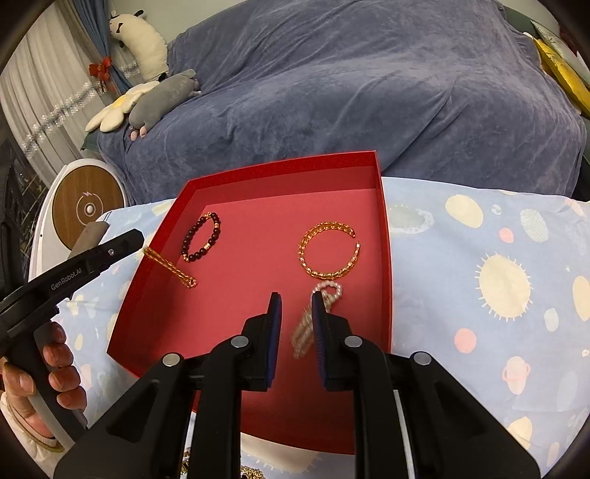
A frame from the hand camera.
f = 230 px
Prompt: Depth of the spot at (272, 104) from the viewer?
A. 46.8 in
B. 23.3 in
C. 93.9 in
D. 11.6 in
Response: B

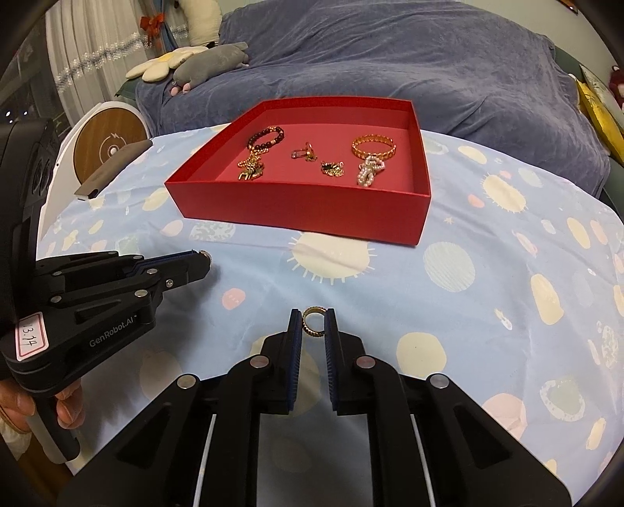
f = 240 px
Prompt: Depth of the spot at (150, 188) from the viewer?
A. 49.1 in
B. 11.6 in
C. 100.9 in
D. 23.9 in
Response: B

